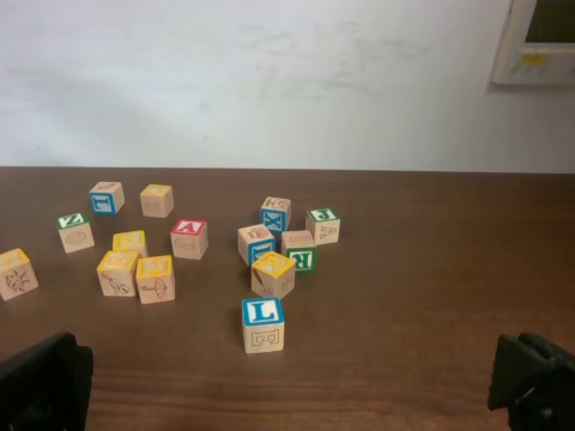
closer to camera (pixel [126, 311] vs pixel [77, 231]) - Pixel [126, 311].
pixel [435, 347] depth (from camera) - 32.0 centimetres.
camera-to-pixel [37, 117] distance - 57.4 centimetres.
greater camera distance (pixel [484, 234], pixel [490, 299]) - Pixel [484, 234].
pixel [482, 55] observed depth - 56.2 centimetres.
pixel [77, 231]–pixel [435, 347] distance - 37.0 centimetres.
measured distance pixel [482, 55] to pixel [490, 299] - 37.1 centimetres.
